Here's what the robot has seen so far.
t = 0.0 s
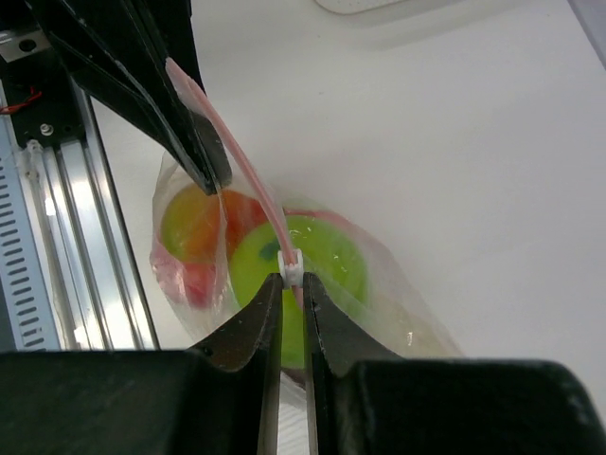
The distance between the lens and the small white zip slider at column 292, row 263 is 14.8 centimetres.
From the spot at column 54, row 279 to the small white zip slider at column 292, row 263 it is 35.9 centimetres.
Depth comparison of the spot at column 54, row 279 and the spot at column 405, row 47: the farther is the spot at column 405, row 47.
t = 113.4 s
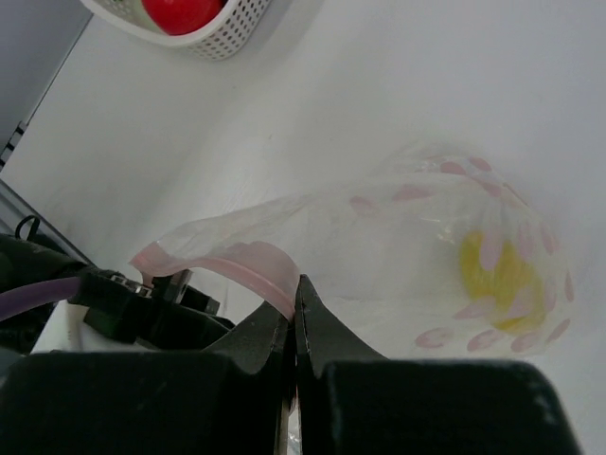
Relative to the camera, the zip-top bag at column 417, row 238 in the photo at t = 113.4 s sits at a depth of 39.9 centimetres.
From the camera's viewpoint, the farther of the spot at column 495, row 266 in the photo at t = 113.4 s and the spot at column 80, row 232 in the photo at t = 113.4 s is the spot at column 80, row 232 in the photo at t = 113.4 s.
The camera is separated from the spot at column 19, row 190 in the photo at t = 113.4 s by 55.0 centimetres.
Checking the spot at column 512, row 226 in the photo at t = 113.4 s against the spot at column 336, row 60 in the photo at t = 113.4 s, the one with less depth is the spot at column 512, row 226 in the photo at t = 113.4 s.
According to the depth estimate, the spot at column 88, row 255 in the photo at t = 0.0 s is 40.2 centimetres from the camera.
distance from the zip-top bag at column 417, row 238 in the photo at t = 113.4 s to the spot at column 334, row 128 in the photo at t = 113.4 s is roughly 15.7 centimetres
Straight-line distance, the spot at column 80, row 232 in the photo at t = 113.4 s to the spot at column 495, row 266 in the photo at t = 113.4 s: 52.5 centimetres.
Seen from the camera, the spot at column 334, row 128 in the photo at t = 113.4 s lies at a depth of 43.3 centimetres.
